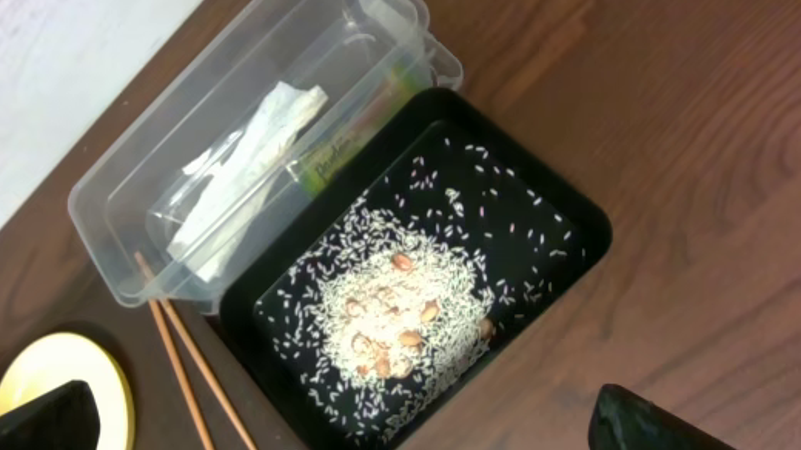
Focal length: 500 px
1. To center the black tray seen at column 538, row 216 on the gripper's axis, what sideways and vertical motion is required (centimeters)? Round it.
Right 15 cm, down 7 cm
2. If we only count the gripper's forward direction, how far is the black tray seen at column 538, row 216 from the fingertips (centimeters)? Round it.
29 cm
